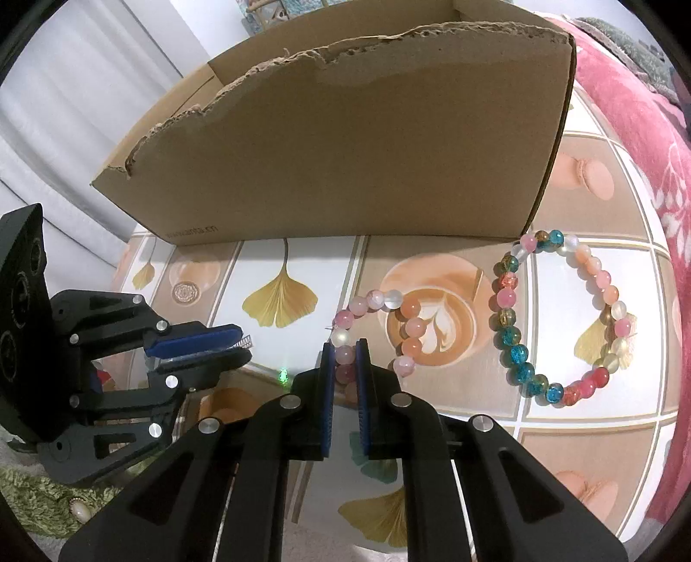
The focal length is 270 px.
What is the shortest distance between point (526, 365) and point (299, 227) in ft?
0.487

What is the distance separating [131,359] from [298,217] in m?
0.215

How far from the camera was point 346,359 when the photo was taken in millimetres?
128

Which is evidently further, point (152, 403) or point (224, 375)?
point (224, 375)

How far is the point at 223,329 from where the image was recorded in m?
0.142

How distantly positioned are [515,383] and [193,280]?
234 millimetres

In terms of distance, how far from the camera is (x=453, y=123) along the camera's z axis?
0.243 feet

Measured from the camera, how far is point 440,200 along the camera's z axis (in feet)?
0.376

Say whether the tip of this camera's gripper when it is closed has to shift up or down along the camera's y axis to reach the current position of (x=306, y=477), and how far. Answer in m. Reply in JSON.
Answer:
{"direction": "down", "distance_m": 0.062}

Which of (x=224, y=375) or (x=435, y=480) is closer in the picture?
(x=435, y=480)

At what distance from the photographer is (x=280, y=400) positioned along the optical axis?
0.080m

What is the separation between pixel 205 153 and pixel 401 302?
0.407ft

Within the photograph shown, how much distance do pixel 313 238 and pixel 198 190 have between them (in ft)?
0.264

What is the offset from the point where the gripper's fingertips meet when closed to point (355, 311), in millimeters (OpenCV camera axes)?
(6, -23, 10)

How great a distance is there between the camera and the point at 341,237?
0.165 metres

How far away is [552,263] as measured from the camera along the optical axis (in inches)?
4.35

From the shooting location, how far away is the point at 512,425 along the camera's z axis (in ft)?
0.299

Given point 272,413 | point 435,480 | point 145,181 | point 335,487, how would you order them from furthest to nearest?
point 145,181 → point 335,487 → point 272,413 → point 435,480

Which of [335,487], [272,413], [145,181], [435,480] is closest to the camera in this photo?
[435,480]

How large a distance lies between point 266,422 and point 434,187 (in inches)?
4.42

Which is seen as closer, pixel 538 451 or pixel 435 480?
pixel 435 480

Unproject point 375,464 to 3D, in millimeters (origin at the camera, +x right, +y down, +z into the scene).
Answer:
(16, 84, 105)

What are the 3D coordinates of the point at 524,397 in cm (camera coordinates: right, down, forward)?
(8.5, 5.2, 9.4)

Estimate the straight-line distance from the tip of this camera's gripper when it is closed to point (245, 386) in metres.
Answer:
0.065

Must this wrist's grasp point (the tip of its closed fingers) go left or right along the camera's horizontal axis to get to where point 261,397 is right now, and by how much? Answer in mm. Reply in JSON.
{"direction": "left", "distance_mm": 47}

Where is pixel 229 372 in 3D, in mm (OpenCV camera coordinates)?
(-71, 54, 151)

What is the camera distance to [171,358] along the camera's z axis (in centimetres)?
12.2
